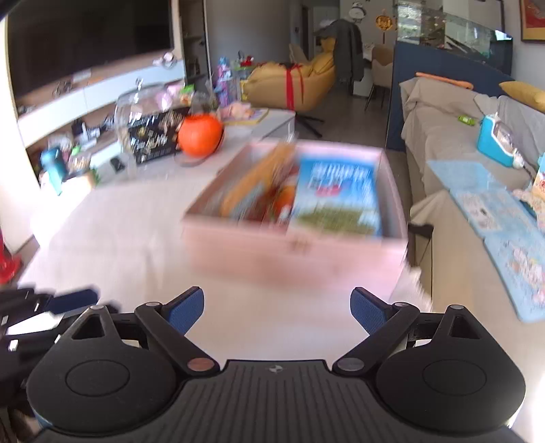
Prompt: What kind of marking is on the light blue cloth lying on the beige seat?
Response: Small pale patterned markings

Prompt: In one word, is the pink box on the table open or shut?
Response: Open

Prompt: Please estimate how far the spot at 152,93 lies from the spot at 405,404. Measure in mm. Tell me briefly.
Response: Roughly 1033 millimetres.

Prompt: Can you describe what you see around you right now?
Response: I see a white table with a pale pink box of items on it, and my dark gripper fingers in the foreground. Behind it are a round orange object, some clutter and a yellow chair with a dark jacket near it. On the right is a long beige seat with a light blue patterned cloth and a few other things on it.

Prompt: How far is it from the spot at 274,322 over to the yellow armchair at 296,82? Measure in mm. Answer in a sentence.
Response: It's about 1864 millimetres.

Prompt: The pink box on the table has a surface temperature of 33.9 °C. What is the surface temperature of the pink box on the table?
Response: The pink box's surface temperature is 33.9 °C.

Prompt: how far between the spot at 477,228 and the spot at 139,161
Measure in mm. Tell me briefly.
Response: Best guess: 1016 millimetres.

